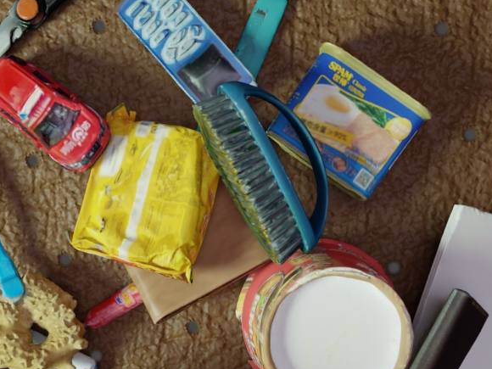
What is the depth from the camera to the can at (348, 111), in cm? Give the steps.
Edge pixels: (296, 87), (397, 158)
Actual span across the view ≈ 9.8 cm
Apparent span = sqrt((397 - 296)^2 + (158 - 87)^2) = 123 px
Focal length ≈ 780 px
Depth = focal length * actual span / apparent span = 780 * 9.8 / 123 = 62.1 cm
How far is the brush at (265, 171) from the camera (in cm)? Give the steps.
Edge pixels: (221, 84), (315, 247)
Actual span across the view ≈ 14.0 cm
Apparent span = sqrt((315 - 221)^2 + (247 - 84)^2) = 188 px
Depth = focal length * actual span / apparent span = 780 * 14.0 / 188 = 58.1 cm
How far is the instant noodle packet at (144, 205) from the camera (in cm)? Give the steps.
Edge pixels: (171, 125), (129, 265)
Actual span across the view ≈ 11.7 cm
Apparent span = sqrt((171 - 129)^2 + (265 - 125)^2) = 146 px
Depth = focal length * actual span / apparent span = 780 * 11.7 / 146 = 62.5 cm
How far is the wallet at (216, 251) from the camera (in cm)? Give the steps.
Edge pixels: (137, 289), (246, 221)
Actual span across the view ≈ 10.5 cm
Apparent span = sqrt((246 - 137)^2 + (289 - 221)^2) = 128 px
Depth = focal length * actual span / apparent span = 780 * 10.5 / 128 = 64.0 cm
